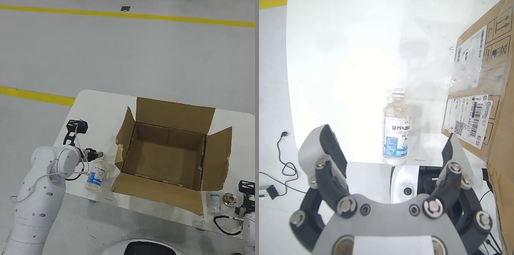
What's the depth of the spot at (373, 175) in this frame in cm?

105.5

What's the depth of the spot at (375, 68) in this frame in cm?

28.0

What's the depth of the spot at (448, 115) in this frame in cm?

27.9

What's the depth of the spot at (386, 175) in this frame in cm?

105.5

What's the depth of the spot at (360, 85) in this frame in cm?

29.0

